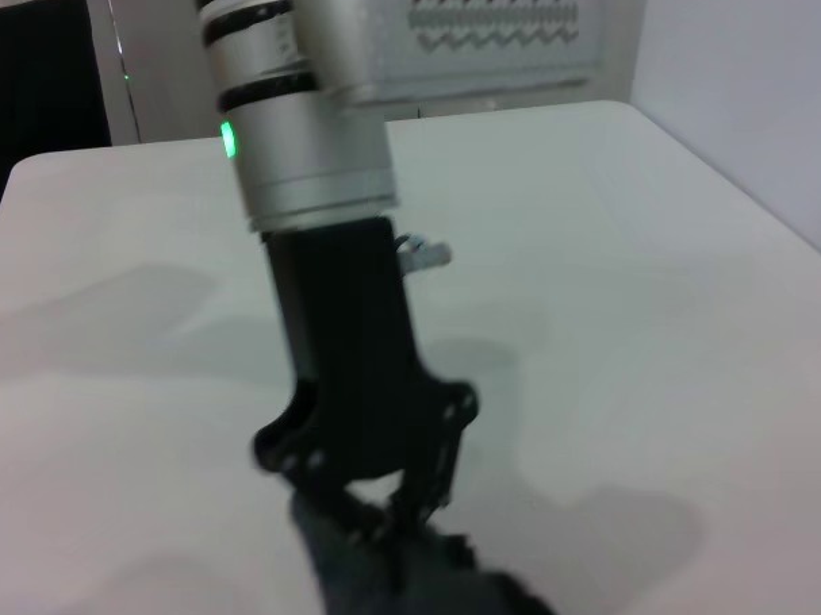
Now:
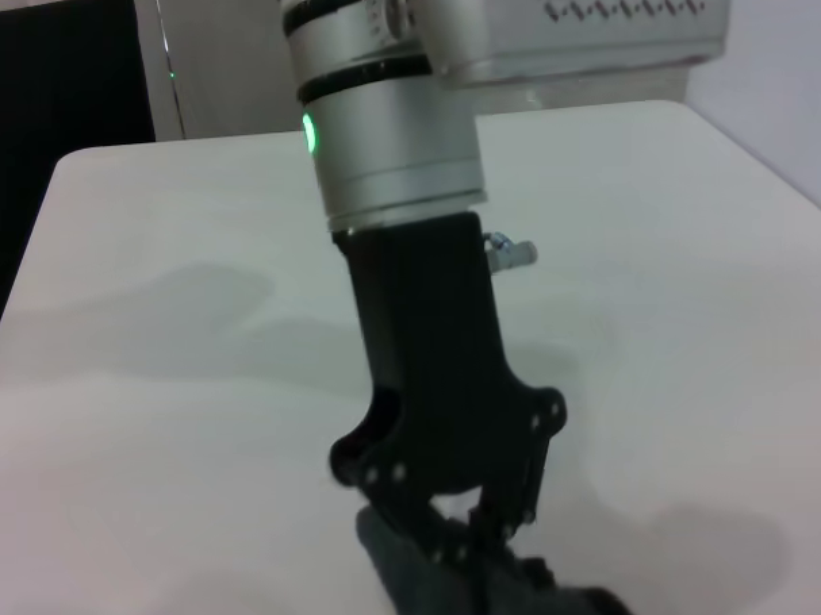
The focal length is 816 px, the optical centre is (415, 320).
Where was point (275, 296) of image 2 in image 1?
[224, 297]
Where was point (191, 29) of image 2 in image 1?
[146, 31]
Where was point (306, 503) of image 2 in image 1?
[252, 491]
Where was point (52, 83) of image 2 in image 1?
[5, 87]
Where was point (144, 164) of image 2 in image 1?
[96, 169]
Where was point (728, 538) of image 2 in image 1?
[641, 513]
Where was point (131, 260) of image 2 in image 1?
[84, 263]
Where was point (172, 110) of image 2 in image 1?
[128, 111]
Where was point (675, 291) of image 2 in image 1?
[604, 287]
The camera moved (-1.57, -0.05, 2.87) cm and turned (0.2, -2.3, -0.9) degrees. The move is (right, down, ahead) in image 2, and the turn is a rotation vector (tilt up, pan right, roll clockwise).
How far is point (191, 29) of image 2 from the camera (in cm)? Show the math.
In image 1: (146, 31)
Lens distortion: small
With the camera's turn undone = (146, 31) rotated by (-0.2, 2.3, 0.9) degrees = (187, 34)
Parallax in y = 34 - 29 = 5 px, too small to triangulate
Estimated depth ≈ 172.0 cm
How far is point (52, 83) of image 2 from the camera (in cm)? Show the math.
In image 1: (5, 87)
Lens distortion: small
With the camera's turn undone = (5, 87) rotated by (-0.2, 2.3, 0.9) degrees = (49, 88)
Parallax in y = 88 - 83 = 5 px, too small to triangulate
Estimated depth ≈ 125.5 cm
